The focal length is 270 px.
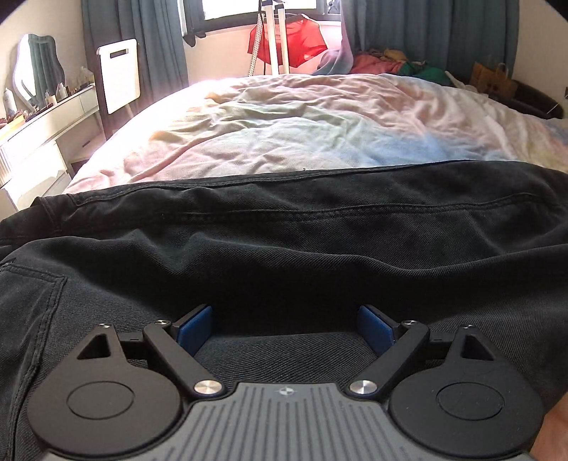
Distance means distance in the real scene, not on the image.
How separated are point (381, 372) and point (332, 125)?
402 millimetres

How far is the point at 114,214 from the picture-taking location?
20.1cm

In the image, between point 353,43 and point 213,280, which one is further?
point 353,43

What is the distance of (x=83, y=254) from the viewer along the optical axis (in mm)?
159

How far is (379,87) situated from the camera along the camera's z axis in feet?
1.64

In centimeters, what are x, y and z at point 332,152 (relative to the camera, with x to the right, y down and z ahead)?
(5.9, -12.2, 32.3)

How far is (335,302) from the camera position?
0.478ft

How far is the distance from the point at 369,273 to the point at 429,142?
31.8 centimetres

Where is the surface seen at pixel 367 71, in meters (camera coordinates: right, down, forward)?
(0.422, -0.921, 1.119)

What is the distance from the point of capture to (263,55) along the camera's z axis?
105.9 cm

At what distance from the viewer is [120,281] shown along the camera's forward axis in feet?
0.50

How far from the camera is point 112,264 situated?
0.16 m

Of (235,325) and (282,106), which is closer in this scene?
(235,325)

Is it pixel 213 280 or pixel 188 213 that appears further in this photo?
pixel 188 213

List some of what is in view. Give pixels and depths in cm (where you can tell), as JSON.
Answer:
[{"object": "mirror", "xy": [35, 67]}, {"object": "bed", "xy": [301, 127], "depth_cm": 37.9}, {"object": "white bench", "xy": [39, 134]}, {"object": "red cloth", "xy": [298, 39], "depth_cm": 103.3}]

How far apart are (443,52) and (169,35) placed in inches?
69.85

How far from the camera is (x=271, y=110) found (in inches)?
17.12

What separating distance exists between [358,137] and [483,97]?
643mm
